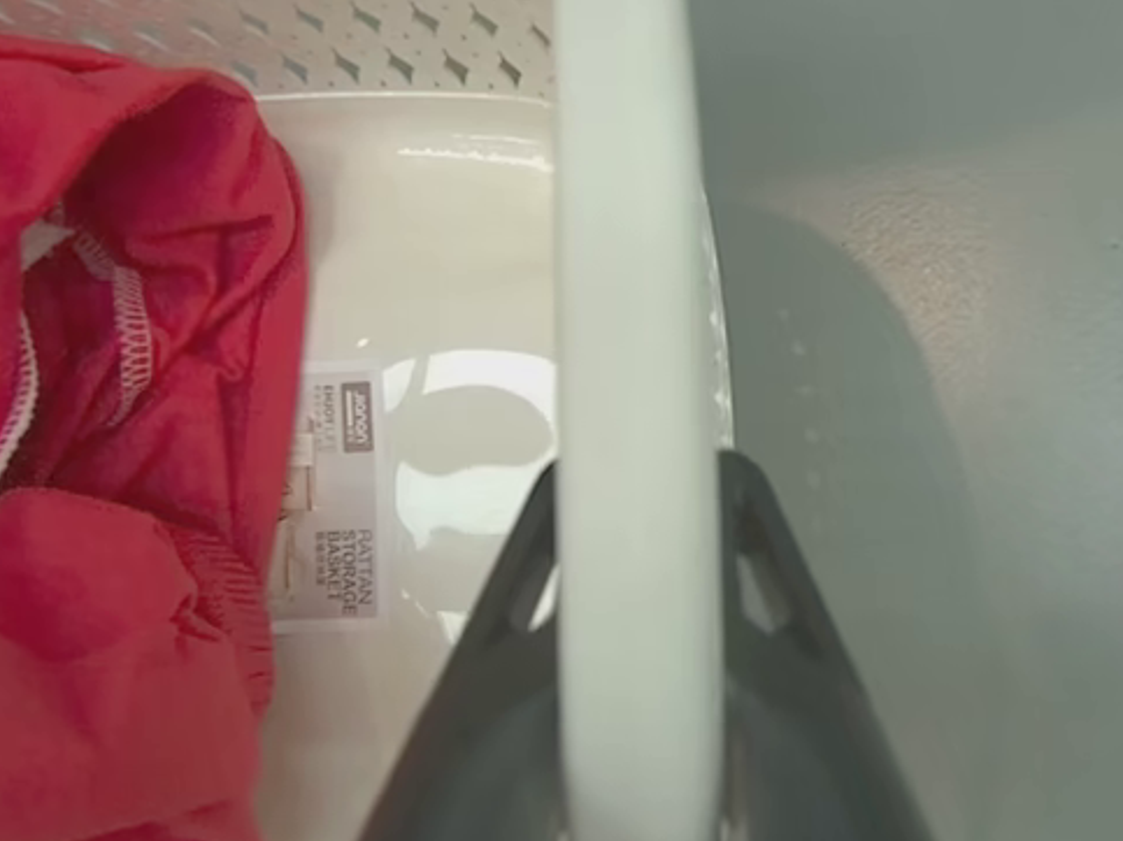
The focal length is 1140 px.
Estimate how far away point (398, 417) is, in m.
0.252
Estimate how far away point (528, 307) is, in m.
0.246
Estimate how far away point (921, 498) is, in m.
0.228
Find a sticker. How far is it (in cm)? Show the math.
Position in the image: (324, 574)
Edges: (326, 625), (333, 364)
Size in pixels = sqrt((333 - 326)^2 + (625 - 364)^2) = 261 px
Real size ≈ 5.8 cm
Depth = focal length * real size / size in pixels = 1140 * 5.8 / 261 = 25.3 cm
